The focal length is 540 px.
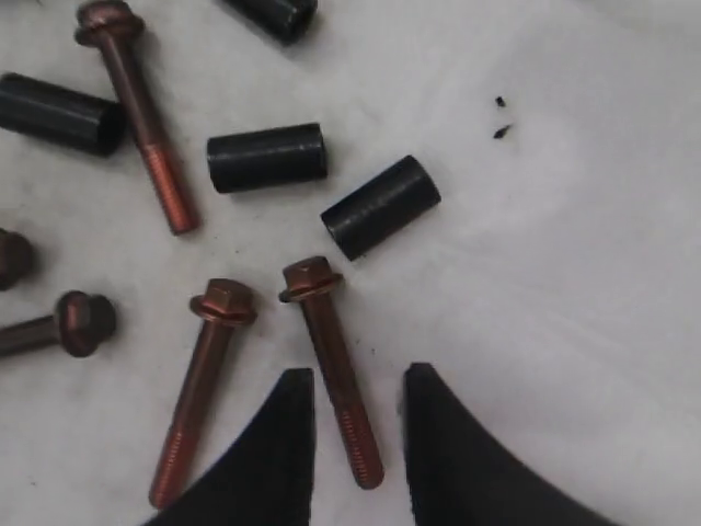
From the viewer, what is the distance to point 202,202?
16.4cm

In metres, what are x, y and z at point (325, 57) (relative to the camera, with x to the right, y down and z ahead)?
(-0.009, -0.056, 0.162)

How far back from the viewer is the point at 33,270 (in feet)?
0.54

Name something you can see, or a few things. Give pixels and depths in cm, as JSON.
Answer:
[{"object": "bolt", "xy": [323, 329], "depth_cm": 15.6}, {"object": "sleeve", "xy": [379, 206], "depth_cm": 14.9}]

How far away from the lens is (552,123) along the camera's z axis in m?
0.16

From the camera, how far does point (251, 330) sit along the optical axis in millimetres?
166

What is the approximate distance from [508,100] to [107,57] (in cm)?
11.6

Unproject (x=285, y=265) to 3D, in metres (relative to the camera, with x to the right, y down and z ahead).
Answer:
(-0.021, 0.007, 0.165)

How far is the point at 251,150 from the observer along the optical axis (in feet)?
0.48

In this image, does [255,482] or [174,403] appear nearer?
[255,482]

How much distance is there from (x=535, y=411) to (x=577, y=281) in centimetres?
4.2

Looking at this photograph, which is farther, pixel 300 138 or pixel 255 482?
pixel 300 138

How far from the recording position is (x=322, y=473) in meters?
0.17

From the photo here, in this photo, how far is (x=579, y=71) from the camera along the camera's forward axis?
0.529 ft

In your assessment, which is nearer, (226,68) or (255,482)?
(255,482)

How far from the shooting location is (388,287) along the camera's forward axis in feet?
0.54

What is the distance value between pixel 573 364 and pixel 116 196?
14.8 centimetres

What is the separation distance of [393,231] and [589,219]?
0.06 meters
